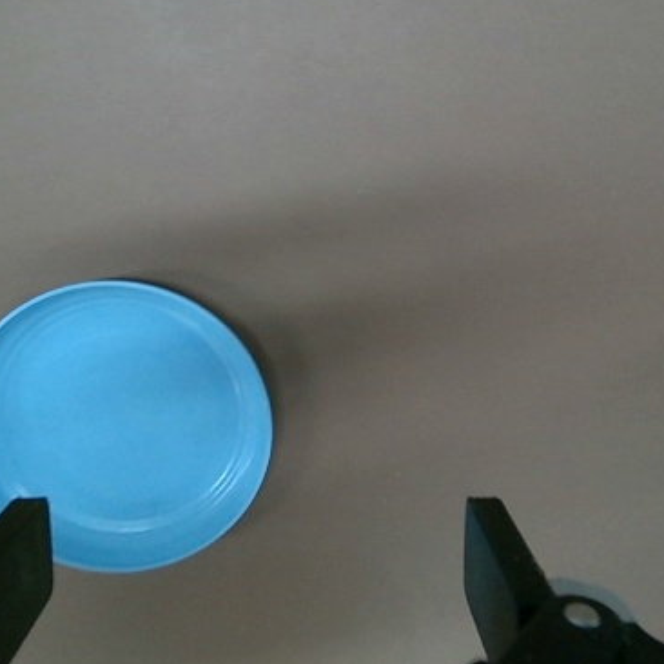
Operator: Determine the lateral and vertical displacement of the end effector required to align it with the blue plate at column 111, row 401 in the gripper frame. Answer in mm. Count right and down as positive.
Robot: -117, 66
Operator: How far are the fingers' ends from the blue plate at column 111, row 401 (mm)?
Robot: 320
